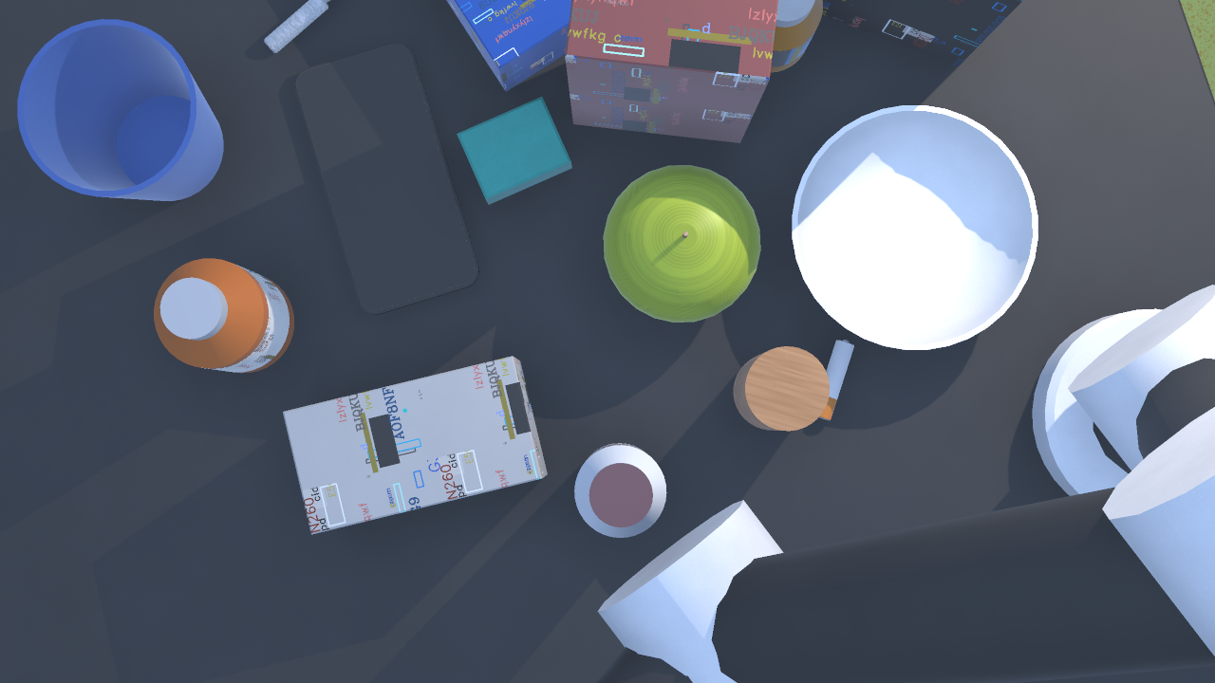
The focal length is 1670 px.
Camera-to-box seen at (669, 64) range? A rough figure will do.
Approx. 30 in
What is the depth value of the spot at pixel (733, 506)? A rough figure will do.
Approx. 32 in
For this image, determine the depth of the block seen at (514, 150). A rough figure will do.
Approx. 36 in
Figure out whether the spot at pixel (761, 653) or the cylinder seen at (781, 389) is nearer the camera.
The spot at pixel (761, 653)
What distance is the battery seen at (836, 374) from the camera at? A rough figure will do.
Approx. 36 in
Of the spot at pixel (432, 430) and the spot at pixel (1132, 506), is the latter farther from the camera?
No
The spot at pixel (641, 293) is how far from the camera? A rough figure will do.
Approx. 34 in
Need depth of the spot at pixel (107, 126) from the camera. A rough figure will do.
Approx. 36 in
